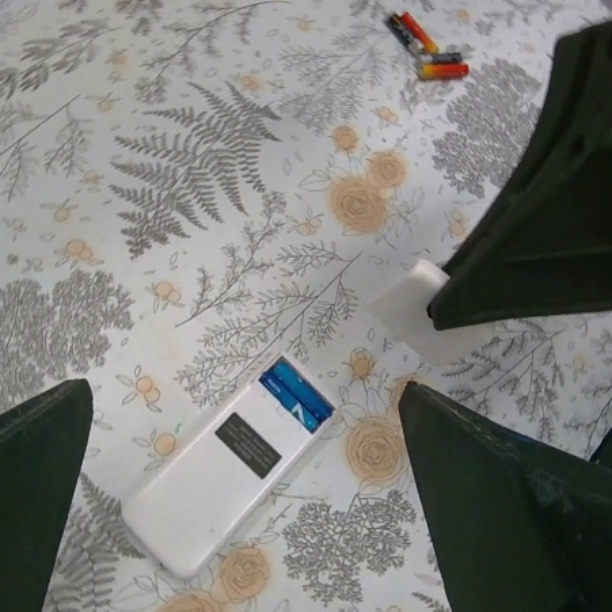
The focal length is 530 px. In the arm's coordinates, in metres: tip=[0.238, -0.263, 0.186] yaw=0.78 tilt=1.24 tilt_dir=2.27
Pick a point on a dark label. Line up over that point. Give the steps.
Dark label: at (242, 440)
Going straight down, the gripper lands at: (187, 457)
Offset right in the image ≈ 0.030 m
Offset up in the image ≈ 0.010 m
Image right, in the arm's axes = (cos(yaw), sin(yaw)) = (cos(0.78), sin(0.78)) = (0.711, 0.703)
Image up, in the arm's axes = (-sin(yaw), cos(yaw)) = (-0.703, 0.711)
Move = offset right × image right + offset up × image up = 0.030 × (0.711, 0.703) + 0.010 × (-0.703, 0.711) = (0.014, 0.028) m
Target = tip + move = (0.238, -0.263) + (0.014, 0.028) = (0.252, -0.235) m
Length of the move = √(0.014² + 0.028²) = 0.031 m
Lined up before the move (within 0.02 m)? 0.031 ≥ 0.02, so no
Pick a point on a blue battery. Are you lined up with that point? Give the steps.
Blue battery: at (269, 380)
Going straight down, the gripper lands at: (187, 457)
Offset right in the image ≈ 0.046 m
Offset up in the image ≈ 0.046 m
Image right, in the arm's axes = (cos(yaw), sin(yaw)) = (cos(0.78), sin(0.78)) = (0.711, 0.703)
Image up, in the arm's axes = (-sin(yaw), cos(yaw)) = (-0.703, 0.711)
Move = offset right × image right + offset up × image up = 0.046 × (0.711, 0.703) + 0.046 × (-0.703, 0.711) = (0.000, 0.065) m
Target = tip + move = (0.238, -0.263) + (0.000, 0.065) = (0.238, -0.198) m
Length of the move = √(0.000² + 0.065²) = 0.065 m
Lined up (within 0.02 m)? 0.065 ≥ 0.02, so no
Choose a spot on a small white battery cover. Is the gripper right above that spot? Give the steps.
Small white battery cover: at (399, 306)
Going straight down, the gripper lands at: (187, 457)
Offset right in the image ≈ 0.079 m
Offset up in the image ≈ 0.056 m
Image right, in the arm's axes = (cos(yaw), sin(yaw)) = (cos(0.78), sin(0.78)) = (0.711, 0.703)
Image up, in the arm's axes = (-sin(yaw), cos(yaw)) = (-0.703, 0.711)
Move = offset right × image right + offset up × image up = 0.079 × (0.711, 0.703) + 0.056 × (-0.703, 0.711) = (0.017, 0.095) m
Target = tip + move = (0.238, -0.263) + (0.017, 0.095) = (0.255, -0.168) m
Length of the move = √(0.017² + 0.095²) = 0.097 m
Lined up (within 0.02 m)? 0.097 ≥ 0.02, so no
